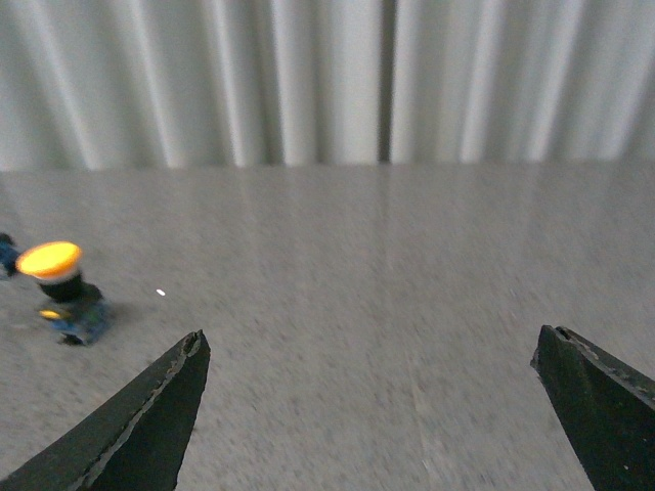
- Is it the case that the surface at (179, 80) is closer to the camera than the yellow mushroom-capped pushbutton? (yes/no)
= no
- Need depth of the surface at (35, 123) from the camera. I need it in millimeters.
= 685
